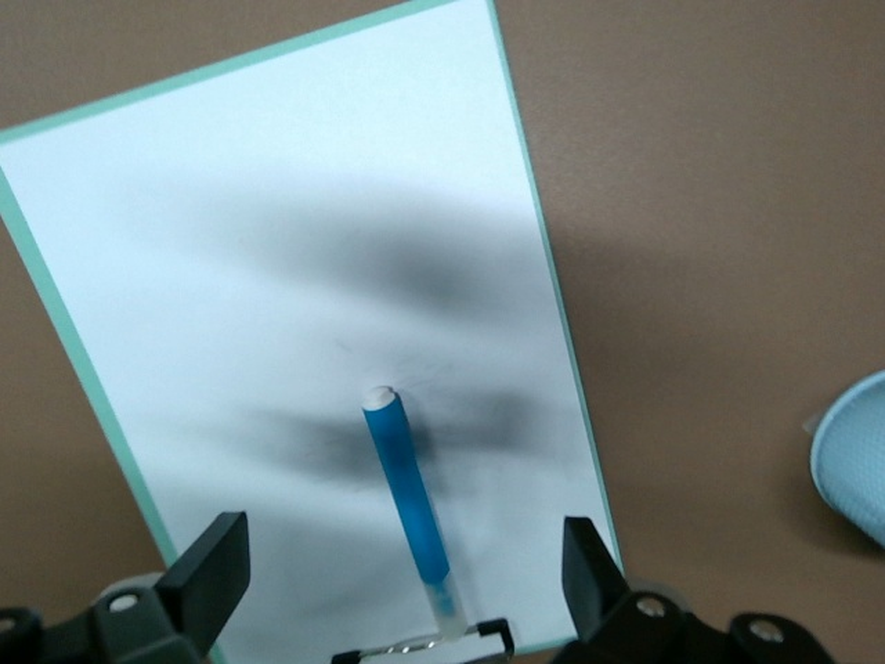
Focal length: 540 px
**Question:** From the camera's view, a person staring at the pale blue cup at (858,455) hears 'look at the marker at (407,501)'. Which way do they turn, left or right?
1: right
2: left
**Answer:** 2

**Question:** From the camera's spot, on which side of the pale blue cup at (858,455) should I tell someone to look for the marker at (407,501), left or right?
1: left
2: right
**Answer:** 1

